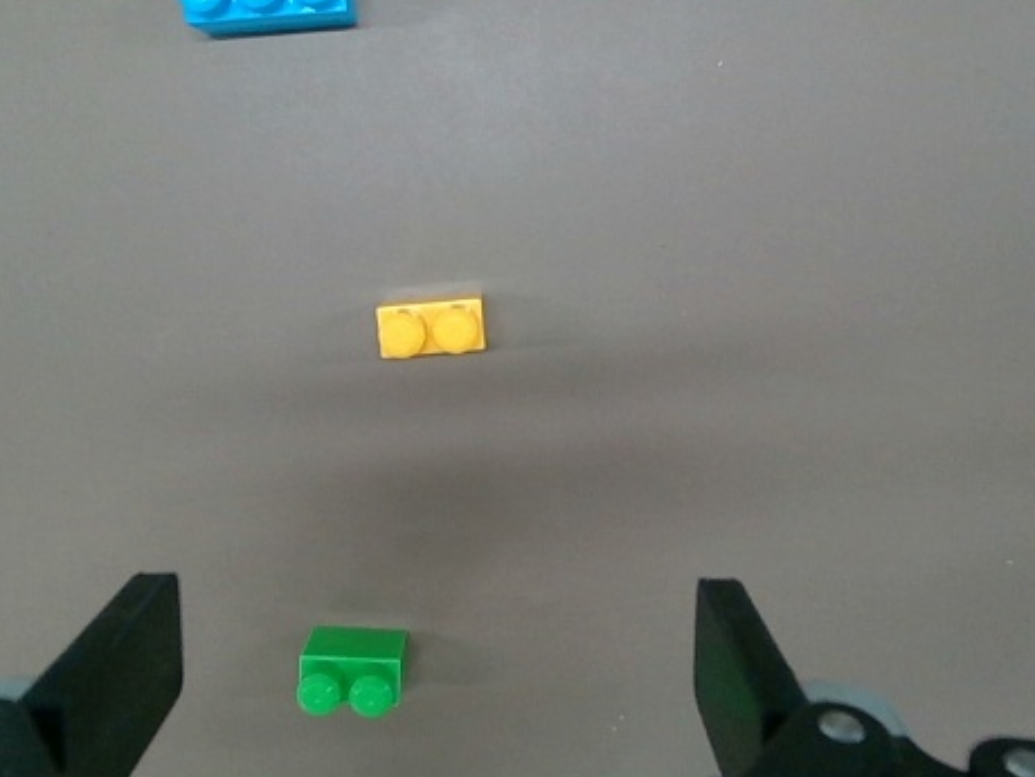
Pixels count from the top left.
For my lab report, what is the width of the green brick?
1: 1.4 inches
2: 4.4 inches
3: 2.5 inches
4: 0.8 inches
3: 2.5 inches
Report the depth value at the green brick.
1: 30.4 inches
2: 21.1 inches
2: 21.1 inches
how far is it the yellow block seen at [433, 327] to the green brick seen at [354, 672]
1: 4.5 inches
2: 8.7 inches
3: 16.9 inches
2: 8.7 inches
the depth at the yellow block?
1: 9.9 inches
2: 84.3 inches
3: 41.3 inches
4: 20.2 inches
4: 20.2 inches
